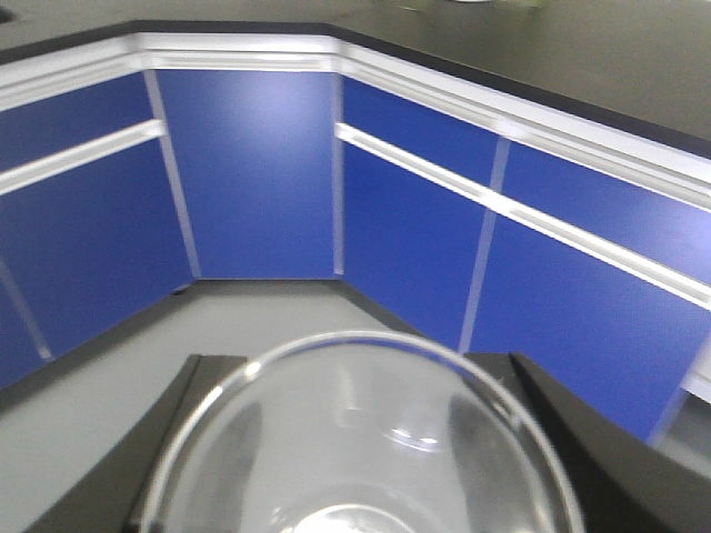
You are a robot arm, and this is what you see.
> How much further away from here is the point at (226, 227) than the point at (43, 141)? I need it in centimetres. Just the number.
33.6
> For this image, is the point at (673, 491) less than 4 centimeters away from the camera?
No.
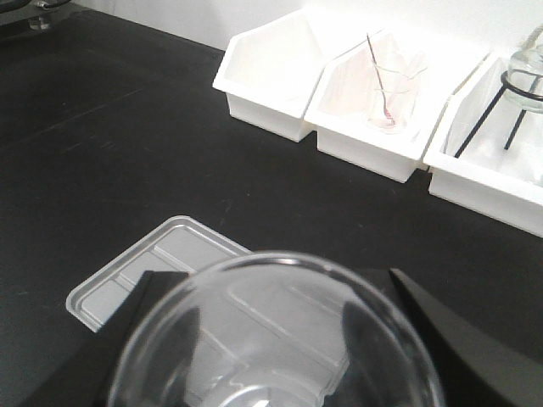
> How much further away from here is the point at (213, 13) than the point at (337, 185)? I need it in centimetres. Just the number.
32.8
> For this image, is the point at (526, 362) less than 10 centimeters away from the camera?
Yes.
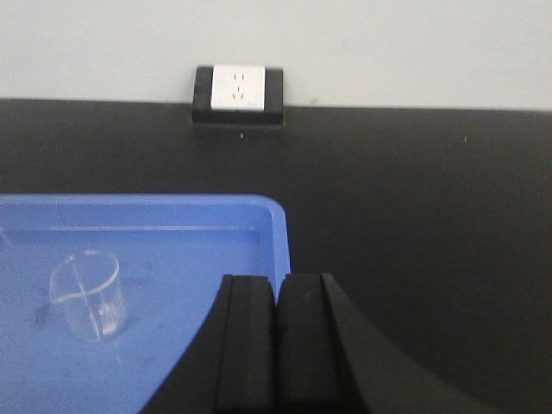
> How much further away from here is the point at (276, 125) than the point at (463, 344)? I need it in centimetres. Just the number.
34.4
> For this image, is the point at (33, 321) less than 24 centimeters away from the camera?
No.
